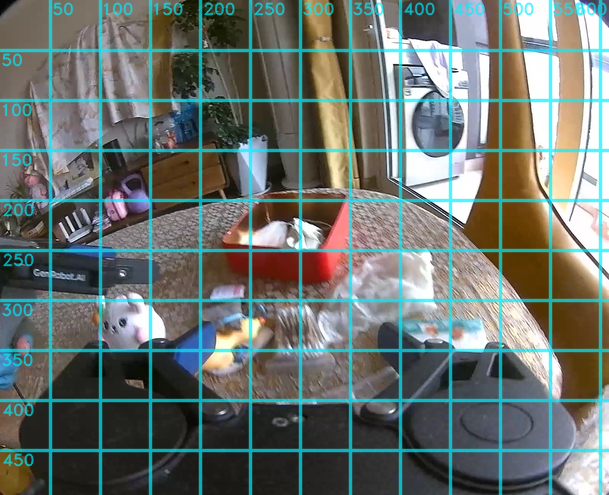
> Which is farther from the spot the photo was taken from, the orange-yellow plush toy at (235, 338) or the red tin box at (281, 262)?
The red tin box.
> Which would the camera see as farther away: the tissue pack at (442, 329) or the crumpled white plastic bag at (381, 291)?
The crumpled white plastic bag.
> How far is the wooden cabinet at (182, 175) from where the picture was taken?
Roughly 160.0 cm.
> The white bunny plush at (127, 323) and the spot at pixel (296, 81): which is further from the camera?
The spot at pixel (296, 81).
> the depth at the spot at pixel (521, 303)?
Roughly 31.4 cm.
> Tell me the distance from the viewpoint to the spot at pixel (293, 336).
Roughly 33.4 cm.
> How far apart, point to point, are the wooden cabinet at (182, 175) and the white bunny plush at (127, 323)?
Roughly 150.3 cm.
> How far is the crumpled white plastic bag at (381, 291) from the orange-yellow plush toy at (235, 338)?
Roughly 19.5 cm.
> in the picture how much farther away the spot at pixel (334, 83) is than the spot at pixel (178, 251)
Roughly 75.0 cm.
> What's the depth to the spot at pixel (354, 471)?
Roughly 3.9 cm.
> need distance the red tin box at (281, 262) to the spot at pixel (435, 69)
Roughly 167.0 cm.
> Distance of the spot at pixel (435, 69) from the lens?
Roughly 128.3 cm.
